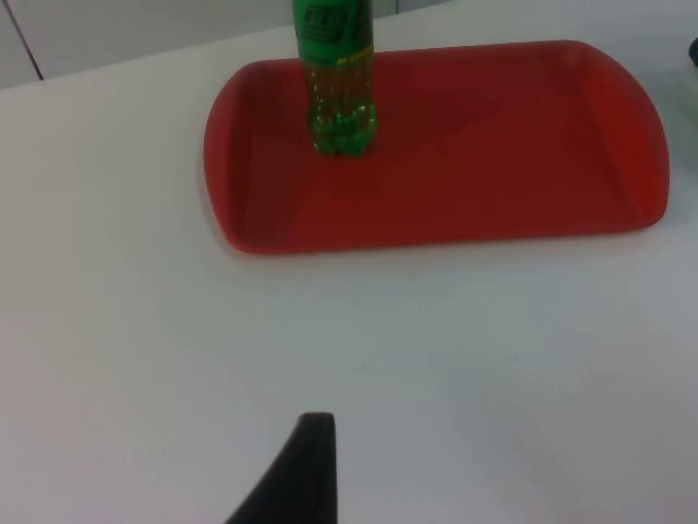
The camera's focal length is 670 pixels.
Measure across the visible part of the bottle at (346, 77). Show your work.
Physical size ~ 5.4 cm
Opposite edges: (305, 79), (371, 76)
Apparent size = sqrt((371 - 305)**2 + (79 - 76)**2) = 66 px
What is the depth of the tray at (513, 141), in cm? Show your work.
Physical size ~ 37.8 cm
Opposite edges: (204, 160), (662, 132)
Apparent size = sqrt((662 - 204)**2 + (160 - 132)**2) = 459 px
Distance = focal length * physical size / apparent size = 670 * 37.8 / 459 = 55.2 cm
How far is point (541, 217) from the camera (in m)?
0.532
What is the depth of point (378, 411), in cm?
43.4
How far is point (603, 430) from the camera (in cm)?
41.9
